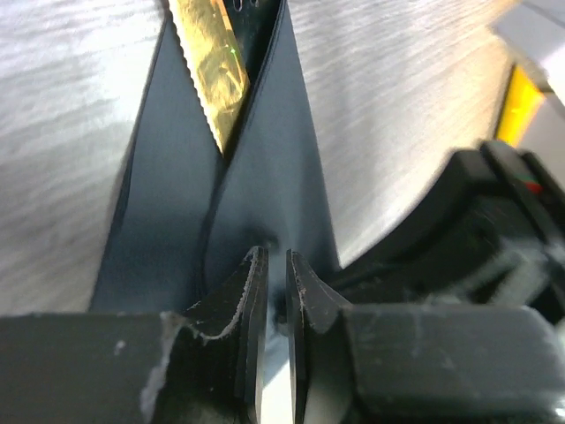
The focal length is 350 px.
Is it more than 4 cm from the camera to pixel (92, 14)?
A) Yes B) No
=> A
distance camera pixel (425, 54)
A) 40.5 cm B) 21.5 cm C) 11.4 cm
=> B
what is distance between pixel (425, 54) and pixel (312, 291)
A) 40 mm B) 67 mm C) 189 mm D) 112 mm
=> C
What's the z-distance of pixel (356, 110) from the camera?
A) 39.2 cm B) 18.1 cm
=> B
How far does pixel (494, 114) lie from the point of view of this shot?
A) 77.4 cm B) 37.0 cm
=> B
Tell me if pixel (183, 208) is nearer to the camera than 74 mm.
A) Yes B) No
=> B
